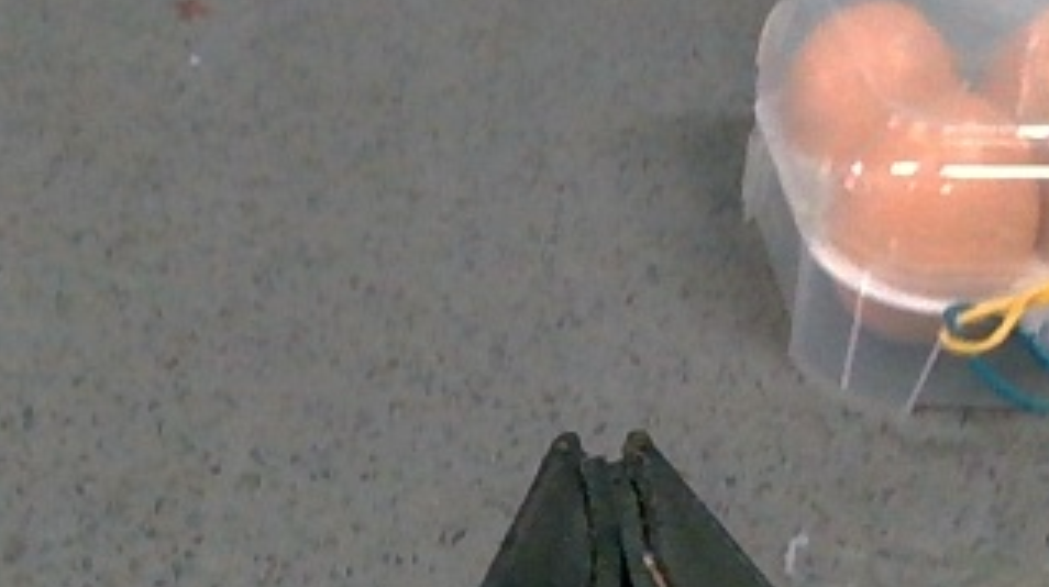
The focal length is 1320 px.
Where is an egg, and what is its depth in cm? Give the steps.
Pixel: (872, 61)
Edges: (785, 120), (933, 27)
Span in pixels = √((933 − 785)² + (120 − 27)²) = 175 px
Physical span ≈ 4.2 cm
Distance = focal length × physical span ÷ span in pixels = 1320 × 4.2 ÷ 175 = 31.7 cm
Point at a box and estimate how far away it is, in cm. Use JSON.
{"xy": [1027, 202], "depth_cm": 26.0}
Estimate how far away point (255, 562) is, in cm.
23.4
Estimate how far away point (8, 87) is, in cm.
38.8
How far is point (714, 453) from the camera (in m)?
0.264
